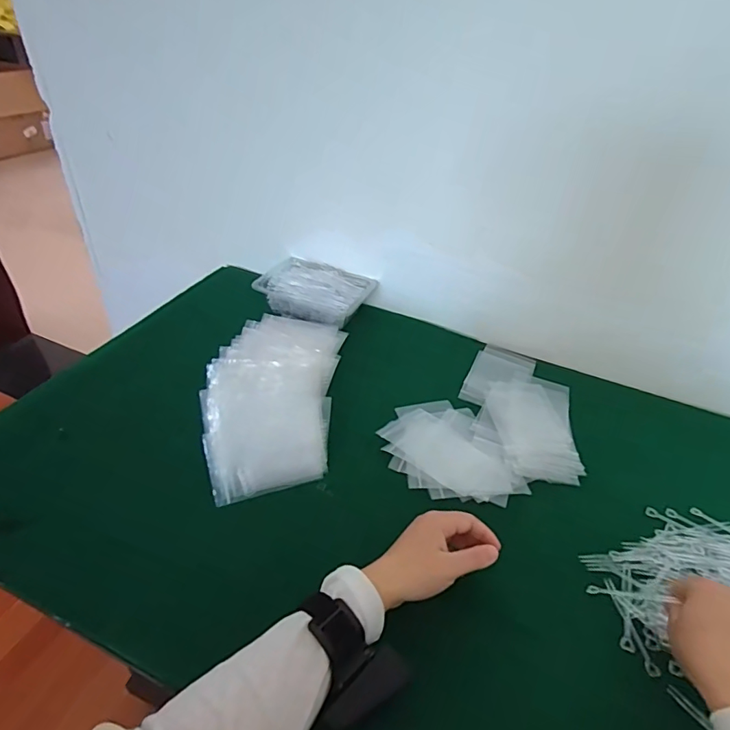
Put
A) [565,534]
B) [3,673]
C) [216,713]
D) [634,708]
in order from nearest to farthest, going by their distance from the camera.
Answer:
[216,713]
[634,708]
[565,534]
[3,673]

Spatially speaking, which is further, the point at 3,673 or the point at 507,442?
the point at 3,673

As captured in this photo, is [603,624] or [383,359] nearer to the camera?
[603,624]

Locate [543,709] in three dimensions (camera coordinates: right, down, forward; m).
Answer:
(0.154, 0.298, 0.422)

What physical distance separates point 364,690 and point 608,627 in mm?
233

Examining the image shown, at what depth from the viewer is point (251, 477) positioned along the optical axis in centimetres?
53.6

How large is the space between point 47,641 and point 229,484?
900 mm

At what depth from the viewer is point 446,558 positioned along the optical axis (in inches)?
17.22

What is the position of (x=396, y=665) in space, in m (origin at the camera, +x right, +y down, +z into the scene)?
(0.028, 0.273, 0.444)

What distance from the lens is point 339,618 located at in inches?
15.43

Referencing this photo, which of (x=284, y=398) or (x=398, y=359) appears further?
(x=398, y=359)

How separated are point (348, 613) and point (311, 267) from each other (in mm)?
567

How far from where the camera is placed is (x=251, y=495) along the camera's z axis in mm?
535

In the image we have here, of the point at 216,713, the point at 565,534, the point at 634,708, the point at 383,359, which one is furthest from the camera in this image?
the point at 383,359

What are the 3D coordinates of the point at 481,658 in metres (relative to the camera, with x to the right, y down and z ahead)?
(0.108, 0.270, 0.449)

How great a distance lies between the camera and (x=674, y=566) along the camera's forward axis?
19.82 inches

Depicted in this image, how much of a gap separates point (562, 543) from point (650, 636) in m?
0.11

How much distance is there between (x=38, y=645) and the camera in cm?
106.1

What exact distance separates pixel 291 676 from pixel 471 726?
185mm

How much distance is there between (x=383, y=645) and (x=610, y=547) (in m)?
0.26

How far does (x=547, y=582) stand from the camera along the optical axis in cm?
48.6

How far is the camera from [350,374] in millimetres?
682

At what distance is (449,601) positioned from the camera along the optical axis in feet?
1.54
